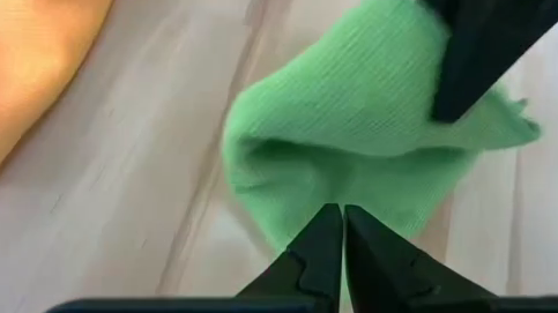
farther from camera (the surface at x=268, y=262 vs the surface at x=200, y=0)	the surface at x=200, y=0
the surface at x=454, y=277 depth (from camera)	6.2 centimetres
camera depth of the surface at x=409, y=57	11.5 centimetres
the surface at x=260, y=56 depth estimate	21.2 centimetres
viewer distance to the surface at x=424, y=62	11.6 centimetres
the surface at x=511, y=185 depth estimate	23.0 centimetres
